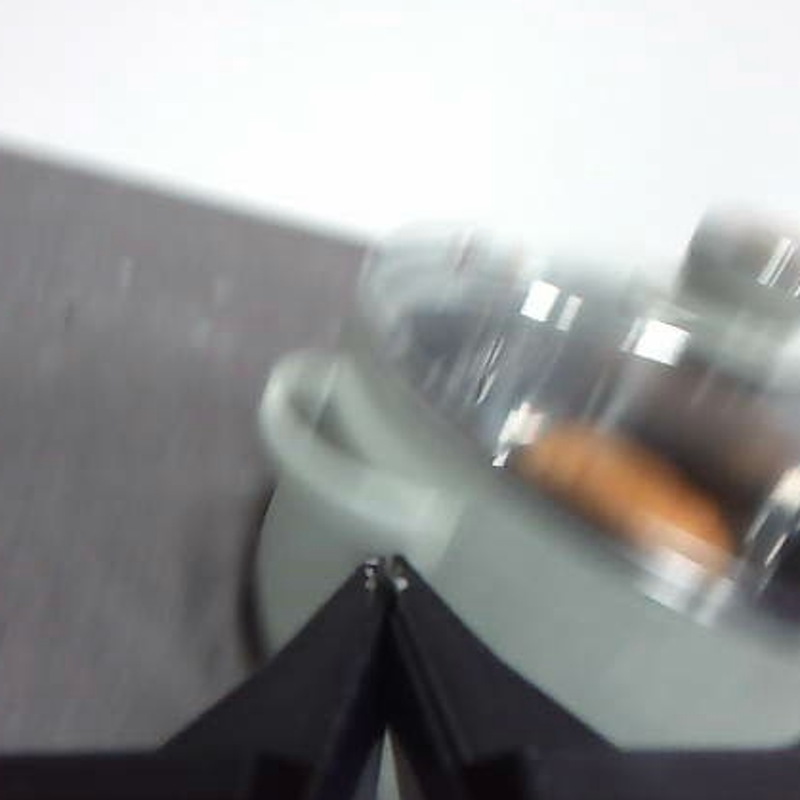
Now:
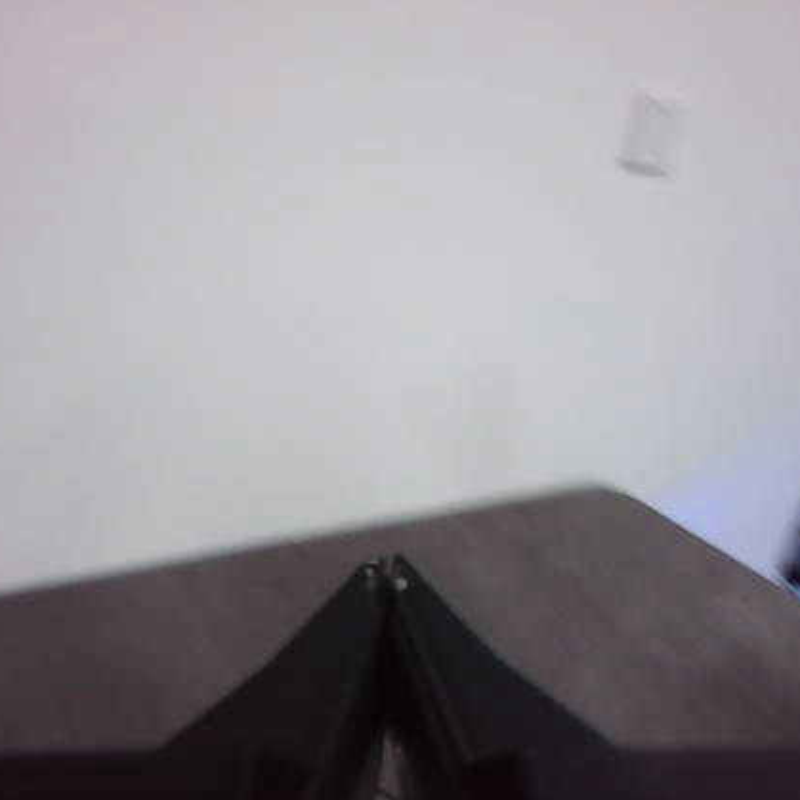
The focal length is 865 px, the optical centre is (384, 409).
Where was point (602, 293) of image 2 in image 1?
out of view
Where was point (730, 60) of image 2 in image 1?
out of view
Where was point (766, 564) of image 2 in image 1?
out of view
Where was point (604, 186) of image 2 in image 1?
out of view
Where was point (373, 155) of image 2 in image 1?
out of view
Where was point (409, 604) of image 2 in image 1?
on the gripper
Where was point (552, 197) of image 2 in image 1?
out of view
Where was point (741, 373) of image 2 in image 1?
out of view
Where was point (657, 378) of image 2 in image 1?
out of view
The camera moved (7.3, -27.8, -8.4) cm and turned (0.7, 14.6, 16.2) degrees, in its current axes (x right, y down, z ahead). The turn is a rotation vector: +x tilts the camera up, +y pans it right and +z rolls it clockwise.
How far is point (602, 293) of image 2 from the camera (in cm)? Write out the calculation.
Match in image 1: out of view, so can't triangulate
Depth by eye ≈ 113.1 cm
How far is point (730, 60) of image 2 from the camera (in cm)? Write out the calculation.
Match in image 1: out of view, so can't triangulate
Depth by eye ≈ 107.7 cm
